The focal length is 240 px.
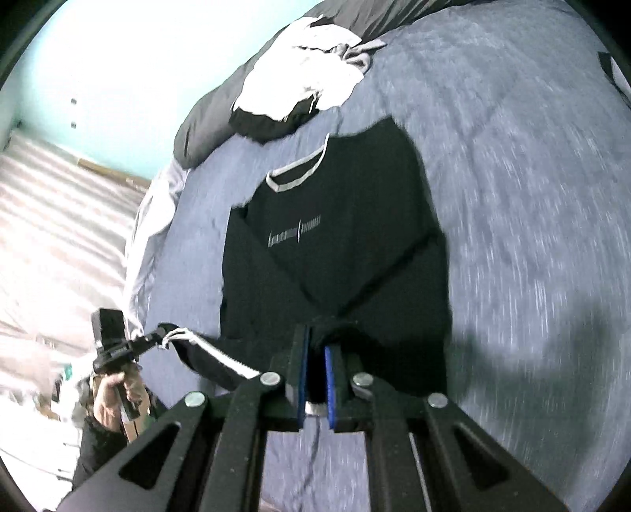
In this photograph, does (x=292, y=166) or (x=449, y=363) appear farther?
(x=292, y=166)

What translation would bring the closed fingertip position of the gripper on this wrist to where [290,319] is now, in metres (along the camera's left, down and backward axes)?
(0.035, 0.034, -0.202)

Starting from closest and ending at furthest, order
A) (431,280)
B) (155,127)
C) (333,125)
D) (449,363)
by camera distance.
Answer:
1. (449,363)
2. (431,280)
3. (333,125)
4. (155,127)

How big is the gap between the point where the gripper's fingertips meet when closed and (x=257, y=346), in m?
0.132

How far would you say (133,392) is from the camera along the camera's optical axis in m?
0.334

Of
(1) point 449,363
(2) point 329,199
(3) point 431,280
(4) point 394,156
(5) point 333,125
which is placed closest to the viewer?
(1) point 449,363

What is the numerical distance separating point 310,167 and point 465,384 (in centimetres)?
40.8

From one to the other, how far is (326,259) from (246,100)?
0.594 m

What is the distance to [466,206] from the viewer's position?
0.712ft

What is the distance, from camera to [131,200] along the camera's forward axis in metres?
1.553

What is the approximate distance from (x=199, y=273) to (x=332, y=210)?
0.476 meters

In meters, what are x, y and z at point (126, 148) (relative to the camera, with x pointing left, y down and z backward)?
(1.432, -0.918, -1.254)

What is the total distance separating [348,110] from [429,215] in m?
0.327

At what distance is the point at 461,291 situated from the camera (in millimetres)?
203

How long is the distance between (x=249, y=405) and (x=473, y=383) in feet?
0.652

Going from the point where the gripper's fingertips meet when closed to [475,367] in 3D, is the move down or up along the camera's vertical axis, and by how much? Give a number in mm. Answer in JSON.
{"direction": "down", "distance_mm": 52}

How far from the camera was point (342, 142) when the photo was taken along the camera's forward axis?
365 mm

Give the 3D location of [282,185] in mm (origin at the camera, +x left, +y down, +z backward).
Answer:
(66, -169, -466)

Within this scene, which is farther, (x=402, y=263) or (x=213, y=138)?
(x=213, y=138)

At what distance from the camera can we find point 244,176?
0.648m

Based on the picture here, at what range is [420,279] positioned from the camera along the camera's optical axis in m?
0.232

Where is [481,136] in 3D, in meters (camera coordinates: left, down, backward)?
(-0.204, -0.164, -0.212)

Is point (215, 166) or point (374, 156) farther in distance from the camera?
point (215, 166)

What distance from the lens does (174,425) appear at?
5.4 cm

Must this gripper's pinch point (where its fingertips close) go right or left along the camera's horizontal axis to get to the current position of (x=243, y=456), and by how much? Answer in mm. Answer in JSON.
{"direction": "left", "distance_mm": 19}

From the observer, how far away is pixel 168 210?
3.868 ft

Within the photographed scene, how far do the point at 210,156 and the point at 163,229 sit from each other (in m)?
0.468
